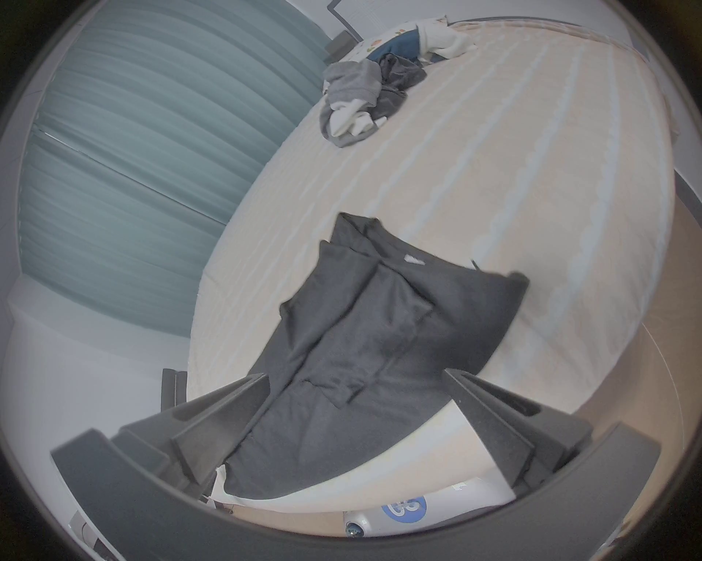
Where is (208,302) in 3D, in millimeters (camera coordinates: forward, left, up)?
(755, 663, -99)

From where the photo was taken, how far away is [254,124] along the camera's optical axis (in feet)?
3.397

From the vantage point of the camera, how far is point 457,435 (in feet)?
0.350

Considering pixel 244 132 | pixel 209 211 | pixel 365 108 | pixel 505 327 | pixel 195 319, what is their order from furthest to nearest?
1. pixel 209 211
2. pixel 244 132
3. pixel 195 319
4. pixel 365 108
5. pixel 505 327

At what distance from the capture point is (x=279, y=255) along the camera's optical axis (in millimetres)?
377

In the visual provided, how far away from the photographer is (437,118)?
223mm

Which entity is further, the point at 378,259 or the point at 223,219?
the point at 223,219

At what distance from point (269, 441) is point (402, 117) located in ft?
1.880

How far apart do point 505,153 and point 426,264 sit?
15.7 cm

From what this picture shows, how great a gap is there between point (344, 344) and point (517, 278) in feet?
0.536

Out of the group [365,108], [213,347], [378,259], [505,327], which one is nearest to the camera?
[505,327]

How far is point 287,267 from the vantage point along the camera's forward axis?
1.110 feet

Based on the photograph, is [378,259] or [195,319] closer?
[378,259]

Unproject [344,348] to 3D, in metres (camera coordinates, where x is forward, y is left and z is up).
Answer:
(0.183, 0.006, -0.067)

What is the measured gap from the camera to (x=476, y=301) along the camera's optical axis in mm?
124

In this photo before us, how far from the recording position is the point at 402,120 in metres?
0.276

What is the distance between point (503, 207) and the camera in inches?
5.40

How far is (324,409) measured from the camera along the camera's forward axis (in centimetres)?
17.2

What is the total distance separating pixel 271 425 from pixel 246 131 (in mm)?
1660

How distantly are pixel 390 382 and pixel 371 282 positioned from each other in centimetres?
9.6

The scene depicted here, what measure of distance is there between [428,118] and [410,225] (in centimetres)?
21.4

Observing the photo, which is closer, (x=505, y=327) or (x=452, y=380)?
(x=452, y=380)

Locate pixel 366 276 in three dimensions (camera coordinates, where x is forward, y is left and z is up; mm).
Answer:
(194, -16, 4)
